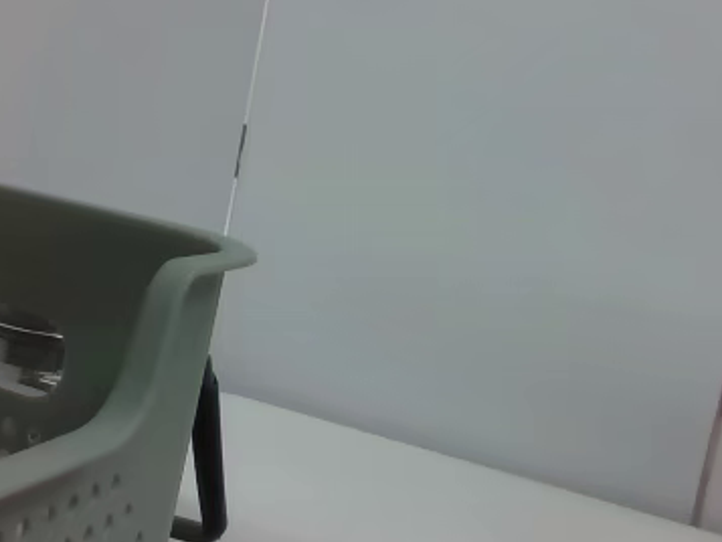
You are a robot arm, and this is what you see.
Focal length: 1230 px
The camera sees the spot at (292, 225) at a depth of 95.2 cm.
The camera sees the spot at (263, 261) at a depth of 96.2 cm.
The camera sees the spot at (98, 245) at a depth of 37.0 cm.
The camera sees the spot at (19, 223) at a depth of 38.1 cm.
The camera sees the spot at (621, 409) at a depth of 87.7 cm.
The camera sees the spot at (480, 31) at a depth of 89.4 cm.
